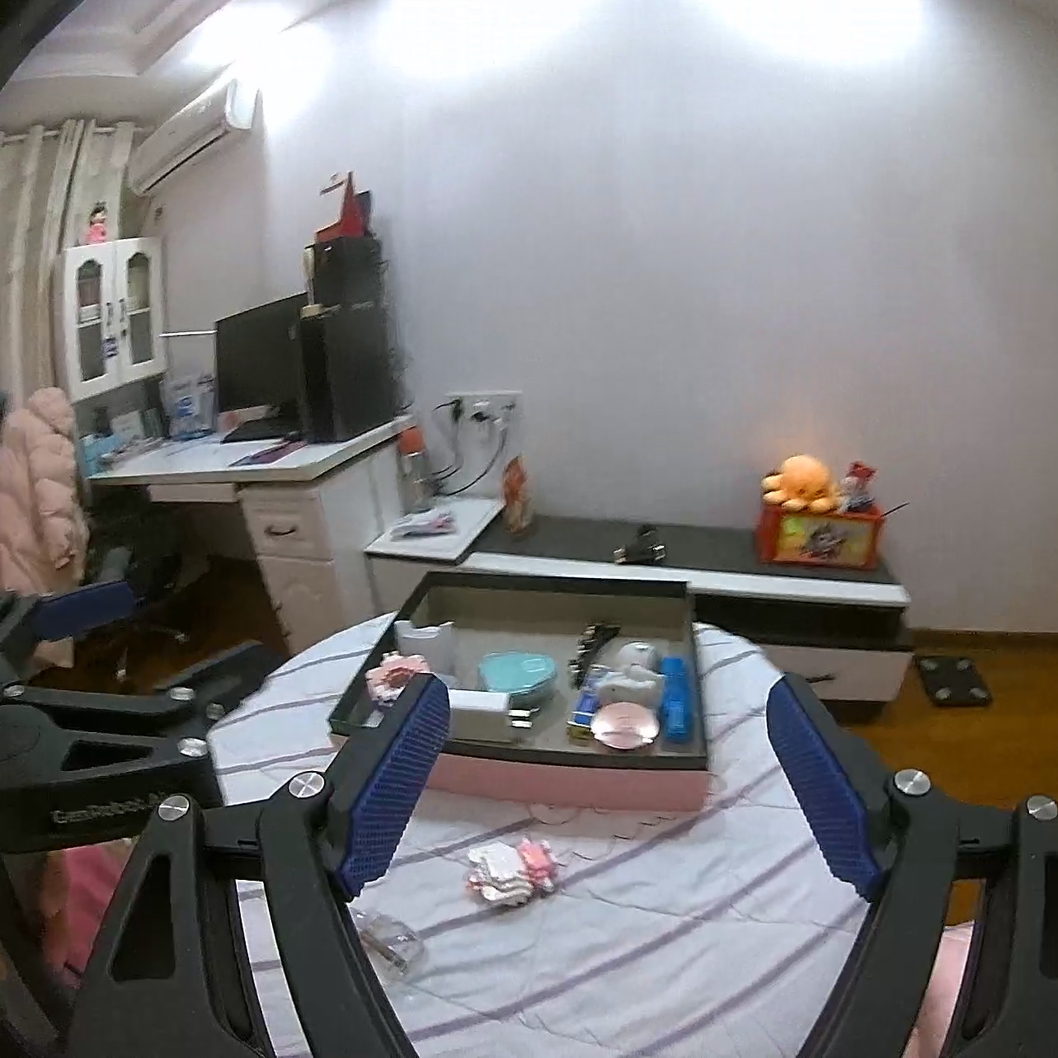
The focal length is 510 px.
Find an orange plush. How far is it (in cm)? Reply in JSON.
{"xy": [800, 486], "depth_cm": 124.9}
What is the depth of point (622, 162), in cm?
111.7
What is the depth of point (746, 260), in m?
1.197
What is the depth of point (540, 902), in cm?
26.2
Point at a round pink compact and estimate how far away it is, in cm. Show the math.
Location: (625, 725)
Edge pixels: (591, 726), (658, 726)
Span in the image = 658 - 591 = 67 px
Real span ≈ 4.7 cm
Distance = focal length * real span / span in the image = 510 * 4.7 / 67 = 35.8 cm
